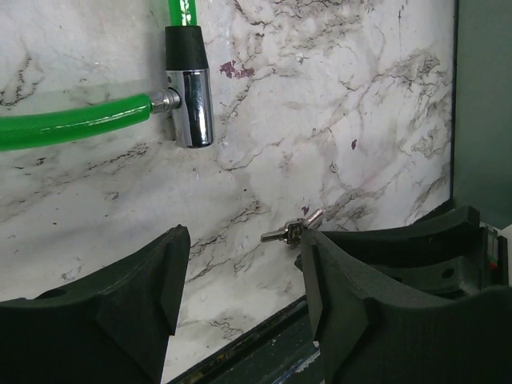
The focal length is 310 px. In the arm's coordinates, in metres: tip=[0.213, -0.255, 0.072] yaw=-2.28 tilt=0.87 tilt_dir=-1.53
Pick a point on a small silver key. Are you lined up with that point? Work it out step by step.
Small silver key: pixel (290, 234)
Where the gripper would land if lowered straight down: (184, 202)
Error right in the picture ≈ 0.093 m
Error up in the picture ≈ -0.049 m
Picture right, in the arm's axes = (cos(yaw), sin(yaw)) = (cos(-2.28), sin(-2.28)) = (-0.651, -0.759)
Picture up, in the arm's axes = (-sin(yaw), cos(yaw)) = (0.759, -0.651)
Move = error right * picture right + error up * picture up = 0.093 * (-0.651, -0.759) + (-0.049) * (0.759, -0.651) = (-0.098, -0.039) m
Goal = tip + move = (0.213, -0.255) + (-0.098, -0.039) = (0.115, -0.294) m
Distance to move = sqrt((-0.098)^2 + (-0.039)^2) = 0.105 m
Lined up (within 0.02 m)? 0.105 >= 0.02, so no
